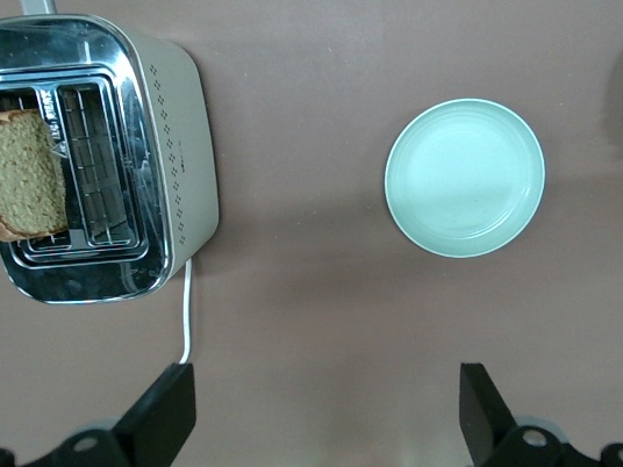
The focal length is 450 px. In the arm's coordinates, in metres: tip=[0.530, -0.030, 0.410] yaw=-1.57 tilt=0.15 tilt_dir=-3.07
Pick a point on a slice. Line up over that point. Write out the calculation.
Slice: pixel (23, 202)
Where the gripper would land: (344, 172)
Offset right in the picture ≈ -0.261 m
Offset up in the picture ≈ 0.017 m (as if seen from straight overhead; perspective puts the point's pixel below the landing spot)
Picture right, in the arm's axes = (cos(yaw), sin(yaw)) = (cos(-1.57), sin(-1.57)) = (0.001, -1.000)
Picture up, in the arm's axes = (-sin(yaw), cos(yaw)) = (1.000, 0.001)
Move = offset right × picture right + offset up × picture up = -0.261 × (0.001, -1.000) + 0.017 × (1.000, 0.001) = (0.017, 0.261) m
Target = tip + move = (0.530, -0.030) + (0.017, 0.261) = (0.547, 0.231) m
Length of the move = √(0.017² + 0.261²) = 0.262 m
Lined up before moving (within 0.02 m)? 0.262 ≥ 0.02, so no
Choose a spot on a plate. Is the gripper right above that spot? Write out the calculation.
Plate: pixel (465, 163)
Where the gripper would land: (344, 172)
Offset right in the picture ≈ 0.152 m
Offset up in the picture ≈ 0.009 m
Picture right, in the arm's axes = (cos(yaw), sin(yaw)) = (cos(-1.57), sin(-1.57)) = (0.001, -1.000)
Picture up, in the arm's axes = (-sin(yaw), cos(yaw)) = (1.000, 0.001)
Move = offset right × picture right + offset up × picture up = 0.152 × (0.001, -1.000) + 0.009 × (1.000, 0.001) = (0.009, -0.152) m
Target = tip + move = (0.530, -0.030) + (0.009, -0.152) = (0.539, -0.182) m
Length of the move = √(0.009² + (-0.152)²) = 0.152 m
Lined up (within 0.02 m)? 0.152 ≥ 0.02, so no
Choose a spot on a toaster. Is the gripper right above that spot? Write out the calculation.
Toaster: pixel (116, 95)
Where the gripper would land: (344, 172)
Offset right in the picture ≈ -0.182 m
Offset up in the picture ≈ 0.100 m
Picture right, in the arm's axes = (cos(yaw), sin(yaw)) = (cos(-1.57), sin(-1.57)) = (0.001, -1.000)
Picture up, in the arm's axes = (-sin(yaw), cos(yaw)) = (1.000, 0.001)
Move = offset right × picture right + offset up × picture up = -0.182 × (0.001, -1.000) + 0.100 × (1.000, 0.001) = (0.100, 0.182) m
Target = tip + move = (0.530, -0.030) + (0.100, 0.182) = (0.630, 0.152) m
Length of the move = √(0.100² + 0.182²) = 0.208 m
Lined up (within 0.02 m)? 0.208 ≥ 0.02, so no
